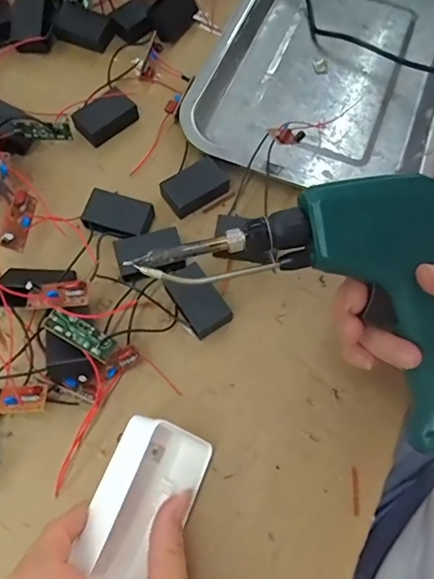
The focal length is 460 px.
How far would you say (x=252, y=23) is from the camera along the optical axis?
0.442 metres

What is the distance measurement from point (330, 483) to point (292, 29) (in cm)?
40.4

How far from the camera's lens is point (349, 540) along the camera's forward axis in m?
0.282

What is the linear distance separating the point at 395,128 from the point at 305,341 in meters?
0.219

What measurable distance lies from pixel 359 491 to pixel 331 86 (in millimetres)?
337

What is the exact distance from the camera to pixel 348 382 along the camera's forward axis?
12.52 inches

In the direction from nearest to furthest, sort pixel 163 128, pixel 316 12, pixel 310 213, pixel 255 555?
pixel 310 213 → pixel 255 555 → pixel 163 128 → pixel 316 12

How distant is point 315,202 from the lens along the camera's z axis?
250 mm

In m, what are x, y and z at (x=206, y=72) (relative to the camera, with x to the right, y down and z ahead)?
(-0.009, -0.191, 0.401)

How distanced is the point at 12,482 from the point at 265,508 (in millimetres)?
159

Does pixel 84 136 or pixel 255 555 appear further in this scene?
pixel 84 136

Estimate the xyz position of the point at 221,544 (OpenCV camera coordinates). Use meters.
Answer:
(0.003, 0.155, 0.283)

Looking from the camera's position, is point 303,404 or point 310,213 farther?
point 303,404

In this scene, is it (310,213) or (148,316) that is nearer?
(310,213)

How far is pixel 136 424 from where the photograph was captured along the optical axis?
0.263 meters

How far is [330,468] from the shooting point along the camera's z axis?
298 mm

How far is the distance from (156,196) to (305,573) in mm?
280

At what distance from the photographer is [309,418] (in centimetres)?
31.0

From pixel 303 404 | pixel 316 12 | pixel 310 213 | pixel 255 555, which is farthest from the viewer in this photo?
pixel 316 12

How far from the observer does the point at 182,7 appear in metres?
0.439

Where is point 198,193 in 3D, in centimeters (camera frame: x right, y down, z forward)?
(-1.4, -7.6, 36.4)

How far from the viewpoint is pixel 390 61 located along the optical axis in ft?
1.365

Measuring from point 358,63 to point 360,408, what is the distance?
12.68 inches
